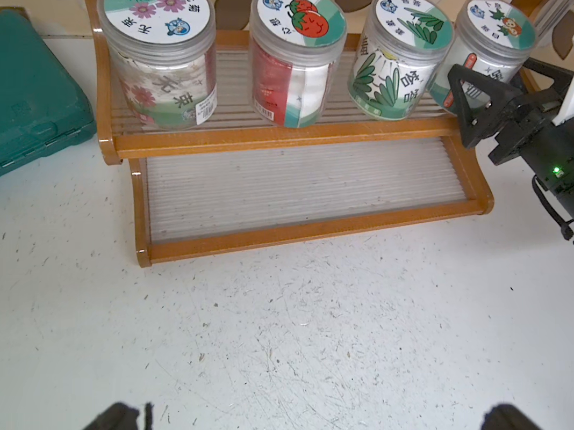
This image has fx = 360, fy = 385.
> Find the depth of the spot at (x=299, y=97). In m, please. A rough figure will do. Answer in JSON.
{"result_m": 0.33}
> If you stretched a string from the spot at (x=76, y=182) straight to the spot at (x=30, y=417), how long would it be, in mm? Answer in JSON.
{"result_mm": 246}
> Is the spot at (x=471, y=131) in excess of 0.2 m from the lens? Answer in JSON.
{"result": true}
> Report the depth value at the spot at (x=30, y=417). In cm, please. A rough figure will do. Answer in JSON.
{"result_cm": 36}
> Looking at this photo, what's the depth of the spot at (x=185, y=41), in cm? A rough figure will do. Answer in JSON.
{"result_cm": 27}
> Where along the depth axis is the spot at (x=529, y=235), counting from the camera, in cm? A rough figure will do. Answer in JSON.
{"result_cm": 54}
